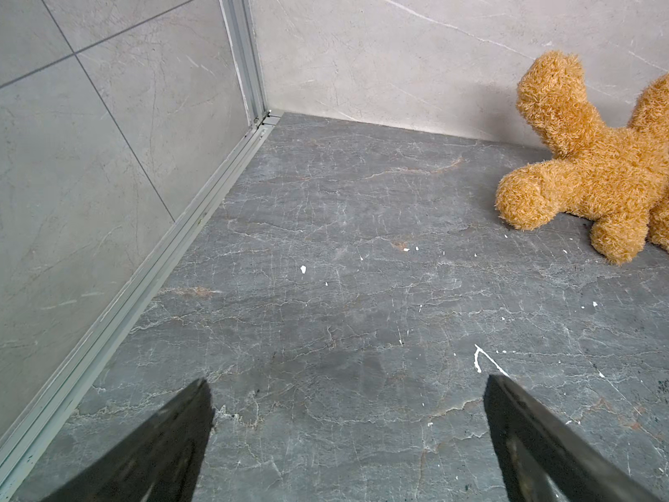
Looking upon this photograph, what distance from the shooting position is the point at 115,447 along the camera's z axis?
0.071 m

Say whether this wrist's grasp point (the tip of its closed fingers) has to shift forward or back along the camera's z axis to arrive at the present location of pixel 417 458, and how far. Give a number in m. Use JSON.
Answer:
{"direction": "forward", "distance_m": 0.127}

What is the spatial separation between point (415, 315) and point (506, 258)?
141mm

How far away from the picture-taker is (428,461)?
0.729 ft

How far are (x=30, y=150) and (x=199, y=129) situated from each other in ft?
0.741

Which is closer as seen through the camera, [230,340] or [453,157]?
[230,340]

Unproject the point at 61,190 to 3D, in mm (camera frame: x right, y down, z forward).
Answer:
(-267, -56, 289)

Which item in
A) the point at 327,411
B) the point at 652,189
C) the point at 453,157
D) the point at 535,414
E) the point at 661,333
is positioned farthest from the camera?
the point at 453,157

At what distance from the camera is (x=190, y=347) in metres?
0.284

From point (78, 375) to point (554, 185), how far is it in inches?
20.94

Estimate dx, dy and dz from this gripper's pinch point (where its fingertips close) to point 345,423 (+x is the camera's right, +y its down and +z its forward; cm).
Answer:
(0.4, 8.8, 14.4)

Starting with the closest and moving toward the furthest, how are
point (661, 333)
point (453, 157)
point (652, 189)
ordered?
point (661, 333)
point (652, 189)
point (453, 157)

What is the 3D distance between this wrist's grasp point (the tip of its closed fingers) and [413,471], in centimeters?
17.5

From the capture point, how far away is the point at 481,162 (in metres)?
0.445

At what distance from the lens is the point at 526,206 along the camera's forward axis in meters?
0.306

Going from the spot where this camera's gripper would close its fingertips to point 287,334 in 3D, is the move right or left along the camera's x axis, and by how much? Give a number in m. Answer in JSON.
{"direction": "left", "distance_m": 0.052}

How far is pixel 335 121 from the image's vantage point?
53.0 centimetres

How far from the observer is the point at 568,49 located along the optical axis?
38.7cm

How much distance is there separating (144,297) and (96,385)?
8.7cm

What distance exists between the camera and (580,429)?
228 mm

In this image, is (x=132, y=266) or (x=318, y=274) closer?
(x=318, y=274)

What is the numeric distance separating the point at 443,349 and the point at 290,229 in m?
0.224

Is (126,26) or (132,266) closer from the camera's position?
(126,26)

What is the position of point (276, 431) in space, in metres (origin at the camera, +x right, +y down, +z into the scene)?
(-0.047, 0.139, 0.240)

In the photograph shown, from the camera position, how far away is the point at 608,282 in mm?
306

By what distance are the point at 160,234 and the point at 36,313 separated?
15.9 cm

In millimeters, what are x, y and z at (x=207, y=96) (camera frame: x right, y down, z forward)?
(-204, -235, 459)
